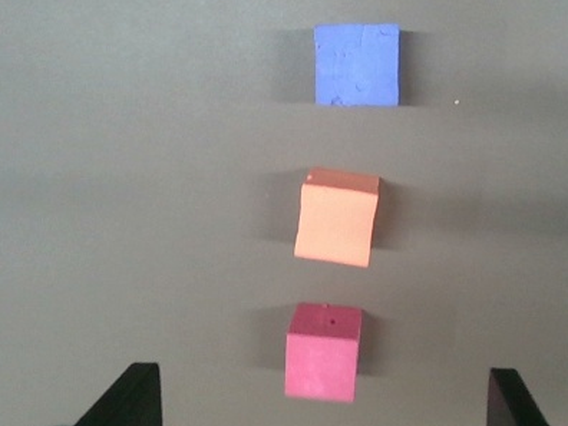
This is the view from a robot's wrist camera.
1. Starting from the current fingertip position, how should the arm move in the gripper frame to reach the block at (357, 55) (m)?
right 0.008, up 0.139, forward 0.256
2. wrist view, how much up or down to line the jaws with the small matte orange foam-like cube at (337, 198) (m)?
up 0.032
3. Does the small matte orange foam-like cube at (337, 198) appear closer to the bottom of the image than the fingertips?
no
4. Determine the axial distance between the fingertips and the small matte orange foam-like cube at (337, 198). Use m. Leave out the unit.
0.269
